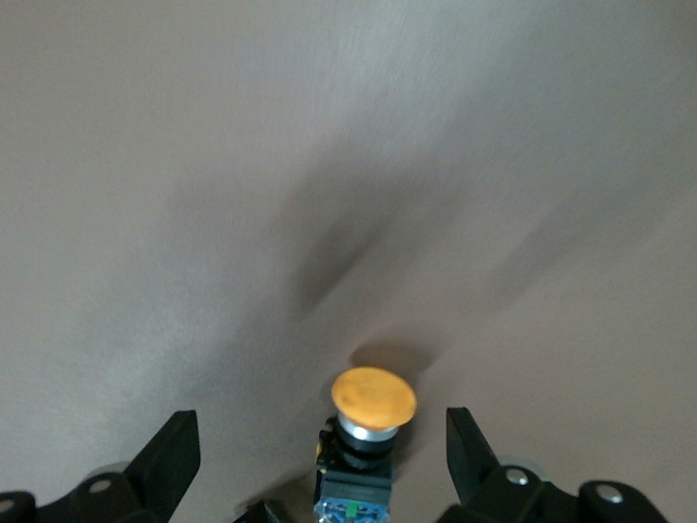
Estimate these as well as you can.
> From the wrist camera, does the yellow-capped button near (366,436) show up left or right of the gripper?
Looks like right.
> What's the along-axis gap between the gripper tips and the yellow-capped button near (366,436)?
Roughly 24mm ahead of the tips.
